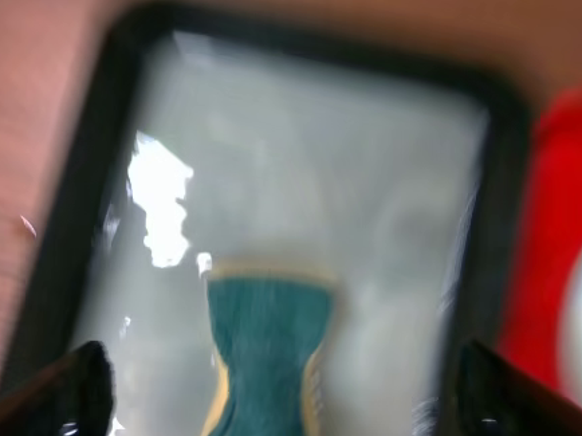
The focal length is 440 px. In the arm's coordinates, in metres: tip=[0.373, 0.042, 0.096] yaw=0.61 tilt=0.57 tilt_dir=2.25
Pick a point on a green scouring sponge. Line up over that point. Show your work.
Green scouring sponge: at (270, 303)
Spot straight below the gripper: (291, 316)
Offset right in the picture ≈ -0.009 m
Offset up in the picture ≈ 0.005 m
Picture right, in the arm's axes = (cos(yaw), sin(yaw)) = (cos(0.61), sin(0.61)) = (0.820, 0.573)
Picture up, in the arm's axes = (-sin(yaw), cos(yaw)) = (-0.573, 0.820)
Move = offset right × picture right + offset up × picture up = -0.009 × (0.820, 0.573) + 0.005 × (-0.573, 0.820) = (-0.010, -0.001) m
New position = tip + move = (0.373, 0.042) + (-0.010, -0.001) = (0.363, 0.041) m
Length of the move = √((-0.010)² + (-0.001)²) = 0.010 m
Already lined up (within 0.02 m)? 0.010 < 0.02, so yes
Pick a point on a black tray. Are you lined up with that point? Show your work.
Black tray: at (150, 20)
Spot straight below the gripper: (291, 316)
Offset right in the picture ≈ -0.066 m
Offset up in the picture ≈ 0.133 m
Picture right, in the arm's axes = (cos(yaw), sin(yaw)) = (cos(0.61), sin(0.61)) = (0.820, 0.573)
Picture up, in the arm's axes = (-sin(yaw), cos(yaw)) = (-0.573, 0.820)
Move = offset right × picture right + offset up × picture up = -0.066 × (0.820, 0.573) + 0.133 × (-0.573, 0.820) = (-0.130, 0.071) m
New position = tip + move = (0.373, 0.042) + (-0.130, 0.071) = (0.243, 0.113) m
Length of the move = √((-0.130)² + 0.071²) = 0.148 m
Lined up (within 0.02 m)? 0.148 ≥ 0.02, so no
